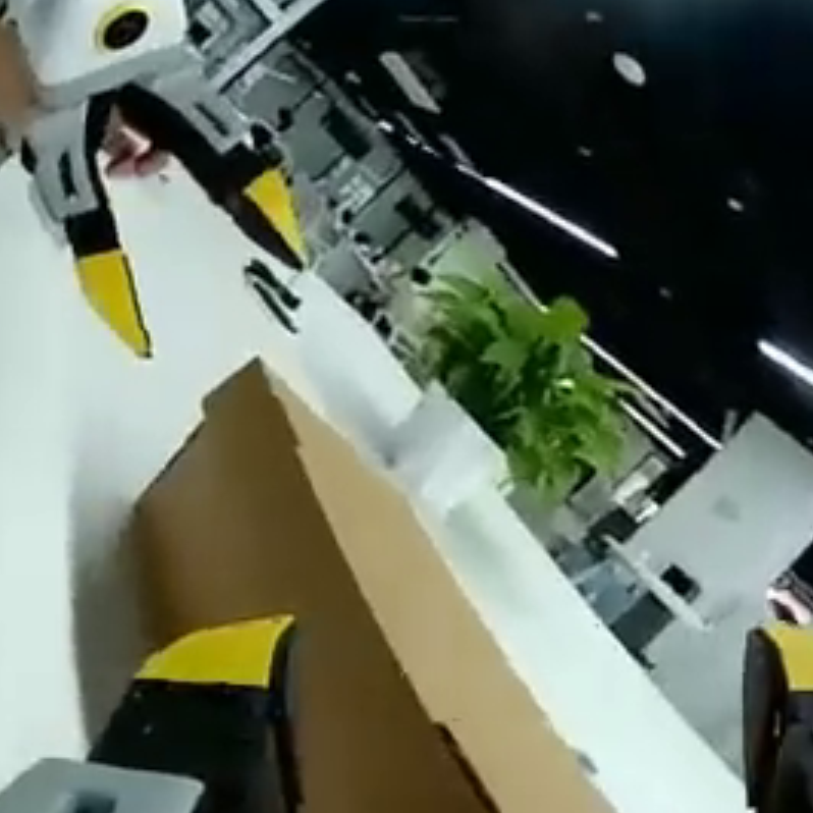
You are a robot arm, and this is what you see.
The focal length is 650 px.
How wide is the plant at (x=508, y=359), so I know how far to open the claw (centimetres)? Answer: It measures about 18.6 centimetres.
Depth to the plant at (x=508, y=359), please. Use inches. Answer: Roughly 31.5 inches from the viewpoint.
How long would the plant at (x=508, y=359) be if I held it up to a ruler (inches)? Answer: Somewhere around 13.5 inches.
